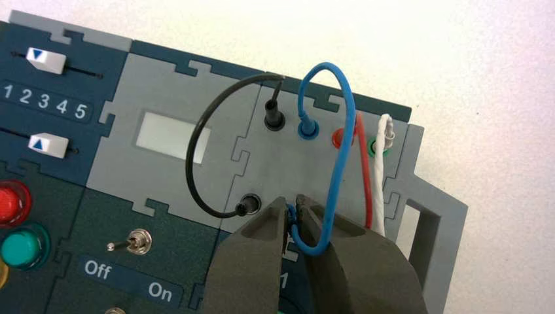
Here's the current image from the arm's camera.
camera range to point [59, 114] = 20 cm
point [430, 29] to point [425, 116] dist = 9 cm
further back: point [180, 286] or point [432, 152] = point [432, 152]
